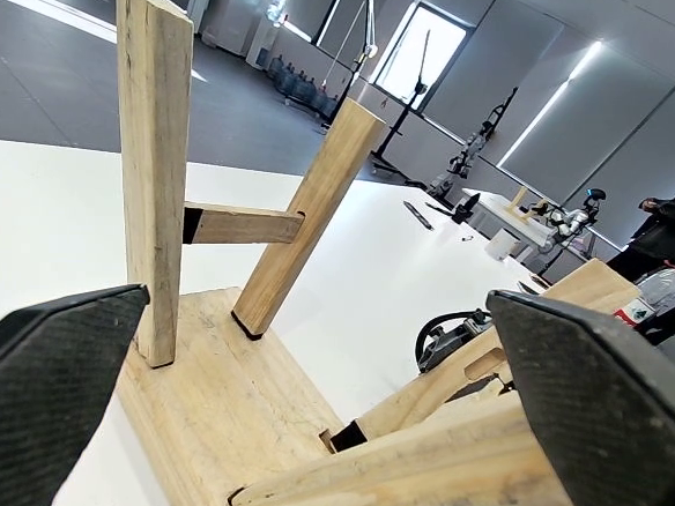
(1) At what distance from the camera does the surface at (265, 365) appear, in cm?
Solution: 30.1 cm.
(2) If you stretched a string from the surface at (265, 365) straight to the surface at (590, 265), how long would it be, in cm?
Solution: About 25.6 cm apart.
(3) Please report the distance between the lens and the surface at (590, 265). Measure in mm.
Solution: Around 238 mm.
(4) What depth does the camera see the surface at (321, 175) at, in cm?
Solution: About 26.5 cm from the camera.
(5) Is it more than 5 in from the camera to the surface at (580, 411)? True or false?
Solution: False.
